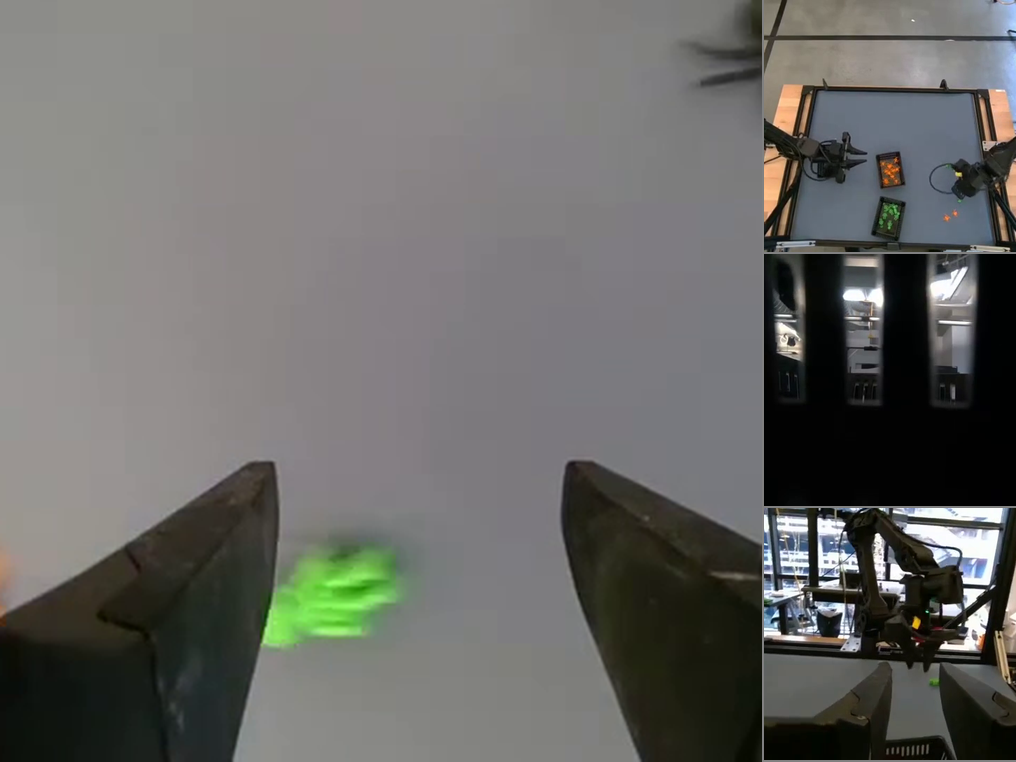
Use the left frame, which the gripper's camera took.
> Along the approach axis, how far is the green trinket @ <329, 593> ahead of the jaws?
~4.4 cm
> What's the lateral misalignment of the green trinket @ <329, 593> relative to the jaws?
1.8 cm to the left
